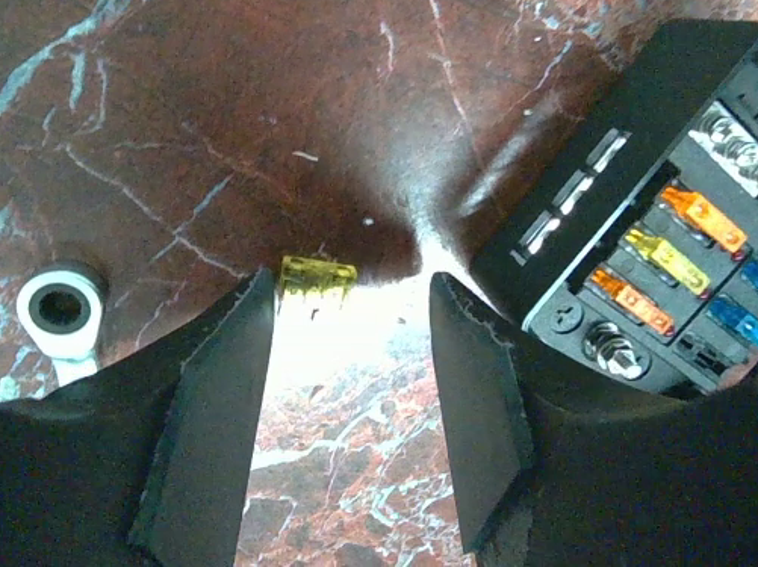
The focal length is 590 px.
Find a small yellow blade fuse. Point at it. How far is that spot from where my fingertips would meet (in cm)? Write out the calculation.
Where the fingertips would meet: pixel (328, 277), depth ≈ 15.0 cm
Small yellow blade fuse: pixel (655, 250), depth ≈ 13.0 cm
Ahead = object depth - fingertip depth = 13.0 - 15.0 = -2.0 cm
Right of the fingertips ≈ 7.3 cm
Down from the fingertips ≈ -0.8 cm
Total distance = √(ahead² + right² + down²) = √((-2.0)² + 7.3² + (-0.8)²) = 7.6 cm
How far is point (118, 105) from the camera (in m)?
0.130
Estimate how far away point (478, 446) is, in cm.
9.2
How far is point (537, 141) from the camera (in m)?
0.152
